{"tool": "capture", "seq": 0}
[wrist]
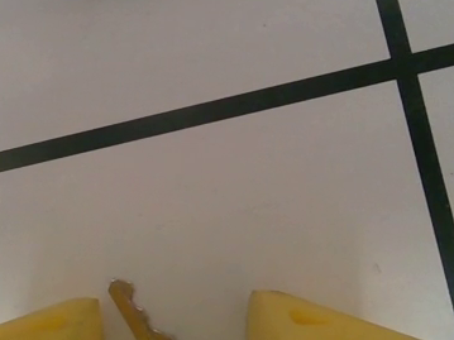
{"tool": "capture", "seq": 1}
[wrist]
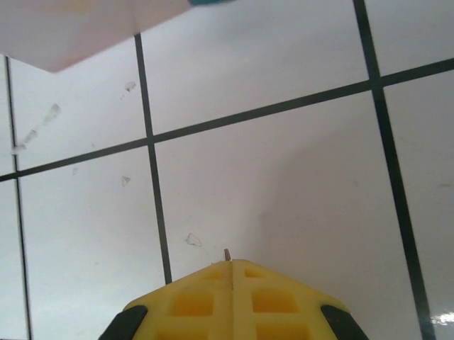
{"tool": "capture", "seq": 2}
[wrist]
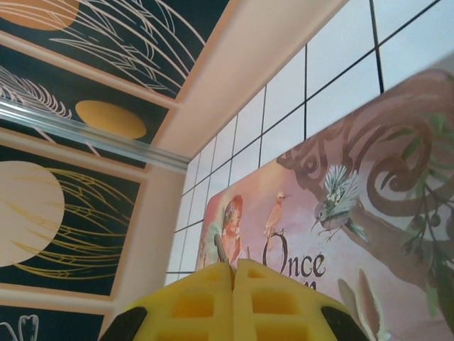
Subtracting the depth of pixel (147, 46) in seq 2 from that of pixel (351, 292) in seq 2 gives -36.7 cm.
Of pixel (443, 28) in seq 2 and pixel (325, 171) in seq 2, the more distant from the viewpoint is pixel (443, 28) in seq 2.
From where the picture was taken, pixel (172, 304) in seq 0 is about 9.5 cm away.
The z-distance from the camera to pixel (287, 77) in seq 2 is 40.7 cm.
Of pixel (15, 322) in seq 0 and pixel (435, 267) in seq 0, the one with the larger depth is pixel (435, 267) in seq 0.
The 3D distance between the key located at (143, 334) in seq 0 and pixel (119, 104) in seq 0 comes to 4.4 cm.
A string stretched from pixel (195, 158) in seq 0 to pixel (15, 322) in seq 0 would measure 4.2 cm.
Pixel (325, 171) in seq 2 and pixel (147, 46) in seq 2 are 44.0 cm apart.
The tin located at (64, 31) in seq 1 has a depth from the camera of 13.2 cm.
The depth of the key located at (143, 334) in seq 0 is 9.6 cm.
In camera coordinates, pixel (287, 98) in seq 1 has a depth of 11.3 cm.
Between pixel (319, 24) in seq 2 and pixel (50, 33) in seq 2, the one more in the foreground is pixel (319, 24) in seq 2.
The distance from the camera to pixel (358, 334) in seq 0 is 7.7 cm.
